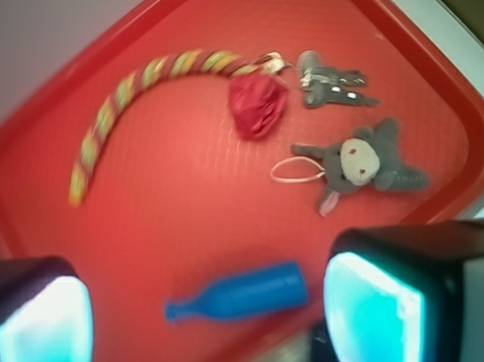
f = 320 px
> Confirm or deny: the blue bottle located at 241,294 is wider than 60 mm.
nope
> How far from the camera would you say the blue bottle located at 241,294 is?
Close to 23.1 cm.
